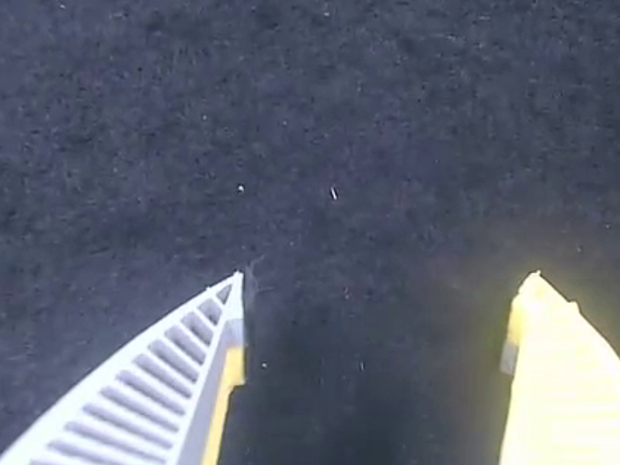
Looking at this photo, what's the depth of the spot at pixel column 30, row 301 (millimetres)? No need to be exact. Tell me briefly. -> Close to 137 millimetres.
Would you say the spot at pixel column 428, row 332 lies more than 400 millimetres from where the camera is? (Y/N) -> N.
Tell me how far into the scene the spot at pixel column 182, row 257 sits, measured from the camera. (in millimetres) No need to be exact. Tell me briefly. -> Depth: 142 millimetres.
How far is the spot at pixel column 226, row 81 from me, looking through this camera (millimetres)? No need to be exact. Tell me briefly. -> 154 millimetres or so.
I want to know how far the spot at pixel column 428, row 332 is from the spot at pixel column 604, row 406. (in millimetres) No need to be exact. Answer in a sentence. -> The distance is about 56 millimetres.
